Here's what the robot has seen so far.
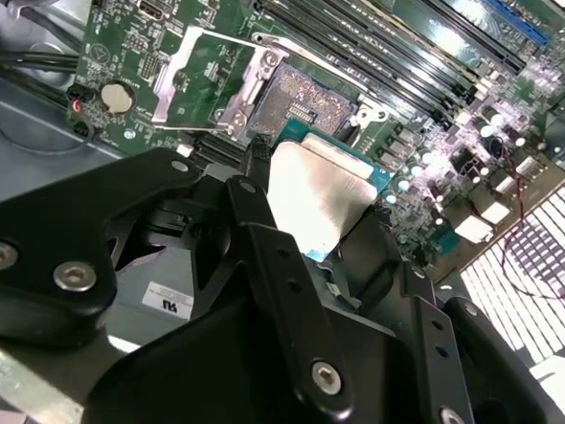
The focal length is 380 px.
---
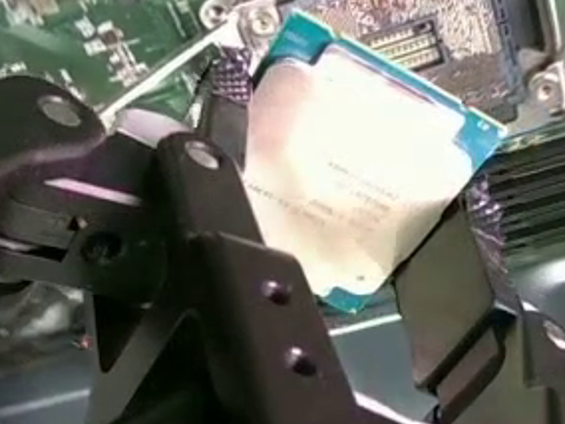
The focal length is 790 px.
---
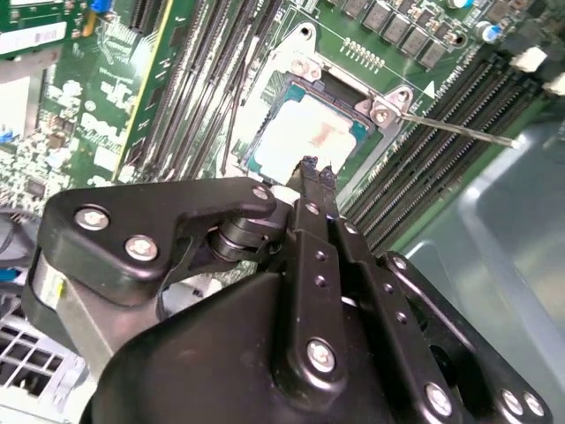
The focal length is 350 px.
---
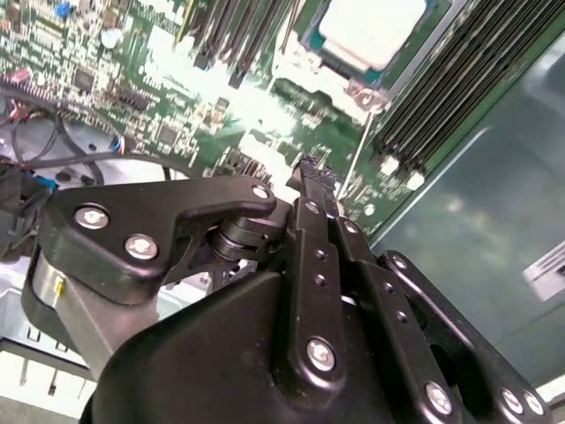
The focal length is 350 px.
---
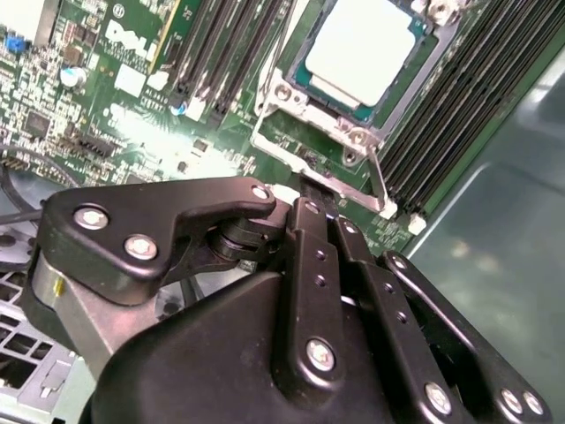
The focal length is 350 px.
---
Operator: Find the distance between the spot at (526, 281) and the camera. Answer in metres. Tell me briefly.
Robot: About 0.140 m.
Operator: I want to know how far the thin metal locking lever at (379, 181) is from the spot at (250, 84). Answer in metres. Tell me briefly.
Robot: The distance is about 0.086 m.
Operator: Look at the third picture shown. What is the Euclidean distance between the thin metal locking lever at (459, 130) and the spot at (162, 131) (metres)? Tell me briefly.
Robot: Around 0.143 m.
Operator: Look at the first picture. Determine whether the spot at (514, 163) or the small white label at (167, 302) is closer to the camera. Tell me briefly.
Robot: The small white label at (167, 302), by the look of it.
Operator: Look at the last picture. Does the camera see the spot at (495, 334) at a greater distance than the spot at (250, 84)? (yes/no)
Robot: no
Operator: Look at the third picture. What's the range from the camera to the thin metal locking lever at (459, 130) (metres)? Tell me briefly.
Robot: It's roughly 0.130 m from the lens.
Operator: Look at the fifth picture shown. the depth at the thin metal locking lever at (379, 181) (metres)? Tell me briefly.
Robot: Depth: 0.192 m.
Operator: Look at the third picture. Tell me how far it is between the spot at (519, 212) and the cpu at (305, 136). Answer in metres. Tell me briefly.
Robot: Estimated: 0.108 m.
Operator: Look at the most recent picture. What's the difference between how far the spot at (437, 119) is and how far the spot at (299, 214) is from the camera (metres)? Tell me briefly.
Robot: 0.074 m farther.
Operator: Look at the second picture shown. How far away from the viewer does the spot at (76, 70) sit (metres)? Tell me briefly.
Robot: 0.237 m, roughly.
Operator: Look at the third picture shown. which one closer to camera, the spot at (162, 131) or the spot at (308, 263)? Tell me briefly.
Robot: The spot at (308, 263) is nearer the lens.
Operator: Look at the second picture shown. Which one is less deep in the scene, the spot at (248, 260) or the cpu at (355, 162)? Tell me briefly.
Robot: The spot at (248, 260) is nearer.
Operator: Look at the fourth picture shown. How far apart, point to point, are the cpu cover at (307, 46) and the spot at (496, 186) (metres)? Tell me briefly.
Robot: Around 0.124 m, point to point.
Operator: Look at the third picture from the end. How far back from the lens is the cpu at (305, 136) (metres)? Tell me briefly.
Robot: Estimated at 0.179 m.
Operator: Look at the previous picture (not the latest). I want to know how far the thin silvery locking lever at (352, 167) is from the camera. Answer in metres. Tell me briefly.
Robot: Looks like 0.235 m.
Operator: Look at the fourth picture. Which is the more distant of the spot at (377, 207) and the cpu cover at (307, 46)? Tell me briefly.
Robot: The spot at (377, 207), it's more distant.
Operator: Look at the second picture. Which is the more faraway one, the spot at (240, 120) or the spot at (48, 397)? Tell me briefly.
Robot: The spot at (48, 397), it's more distant.
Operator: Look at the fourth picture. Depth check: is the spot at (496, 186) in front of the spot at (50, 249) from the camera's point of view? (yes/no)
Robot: no
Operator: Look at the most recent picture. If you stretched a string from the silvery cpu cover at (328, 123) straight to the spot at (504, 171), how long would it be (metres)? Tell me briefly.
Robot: Approximately 0.093 m.
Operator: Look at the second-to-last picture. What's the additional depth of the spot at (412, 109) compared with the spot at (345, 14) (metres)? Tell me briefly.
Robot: It's 0.032 m deeper.
